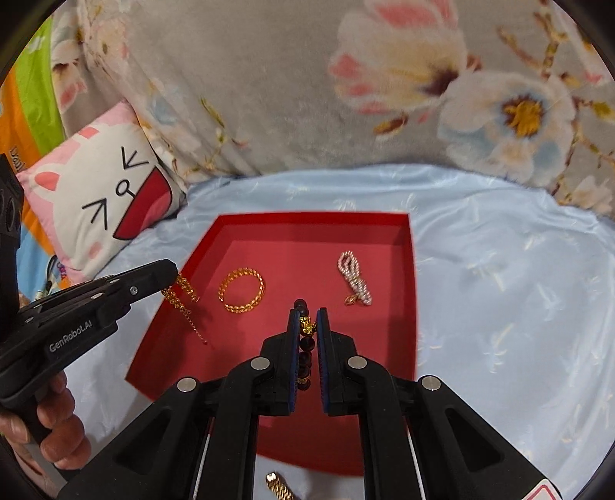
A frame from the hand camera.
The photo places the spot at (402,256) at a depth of 258mm.
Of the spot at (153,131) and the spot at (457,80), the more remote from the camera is the spot at (153,131).
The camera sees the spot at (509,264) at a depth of 198mm.
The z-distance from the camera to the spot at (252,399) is 58mm.
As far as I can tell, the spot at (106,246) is 368mm from the camera.
